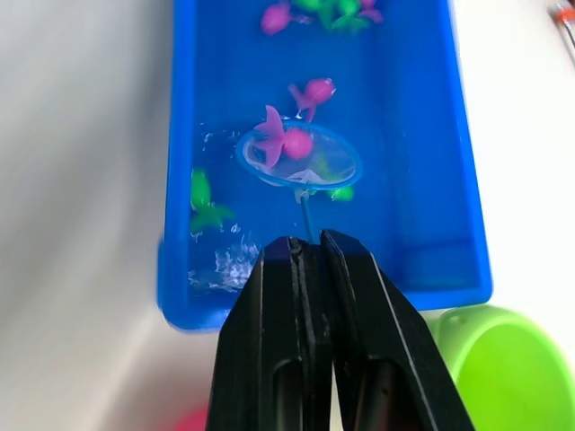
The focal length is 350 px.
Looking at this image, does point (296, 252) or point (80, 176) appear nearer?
point (296, 252)

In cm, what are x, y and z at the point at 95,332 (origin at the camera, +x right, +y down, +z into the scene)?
(-11.2, 7.0, 20.2)

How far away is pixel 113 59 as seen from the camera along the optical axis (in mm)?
232

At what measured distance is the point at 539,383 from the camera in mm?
219

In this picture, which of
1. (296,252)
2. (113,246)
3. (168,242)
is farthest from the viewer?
(113,246)

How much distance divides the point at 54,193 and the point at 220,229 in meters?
0.10

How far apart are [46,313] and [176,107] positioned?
0.459ft

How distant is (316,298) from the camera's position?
66mm

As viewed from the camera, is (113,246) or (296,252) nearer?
(296,252)

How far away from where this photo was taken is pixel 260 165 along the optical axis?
222 millimetres

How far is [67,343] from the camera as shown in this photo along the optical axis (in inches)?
7.76

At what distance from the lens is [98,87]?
0.23 metres

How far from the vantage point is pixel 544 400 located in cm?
21.6

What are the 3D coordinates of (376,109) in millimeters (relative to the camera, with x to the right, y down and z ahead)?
(69, -80, 272)

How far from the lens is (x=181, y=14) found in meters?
0.18

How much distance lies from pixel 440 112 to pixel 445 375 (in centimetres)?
21.0

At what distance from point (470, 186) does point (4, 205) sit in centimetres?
27.4

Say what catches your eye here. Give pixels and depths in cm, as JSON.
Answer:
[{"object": "pink fish", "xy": [286, 140], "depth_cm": 22.5}]
